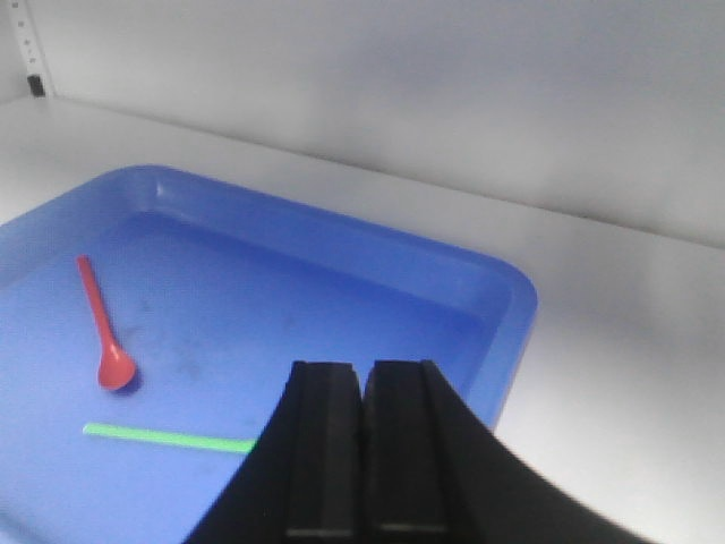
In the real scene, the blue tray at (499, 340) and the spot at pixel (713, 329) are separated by 15.3cm, point to point.
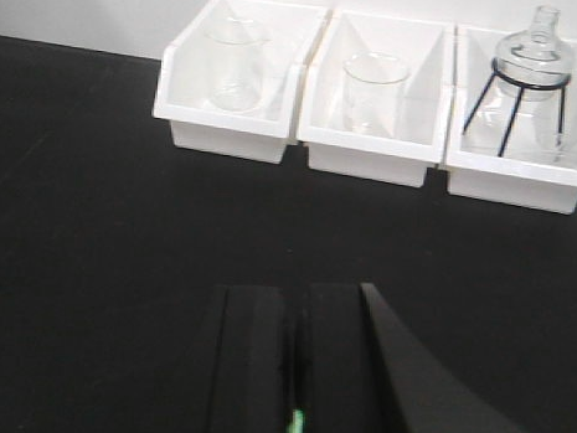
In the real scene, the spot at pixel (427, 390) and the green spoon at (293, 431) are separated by 1.9cm, point to point.
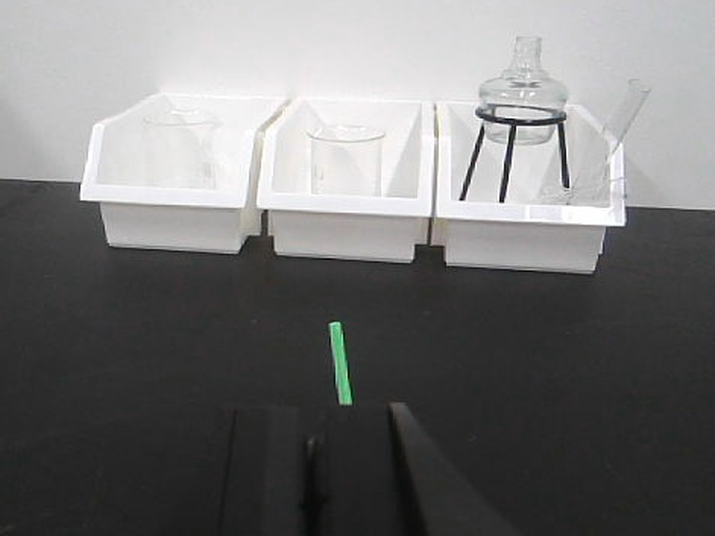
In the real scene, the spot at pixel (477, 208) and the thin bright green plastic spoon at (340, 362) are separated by 21.2cm, point to point.
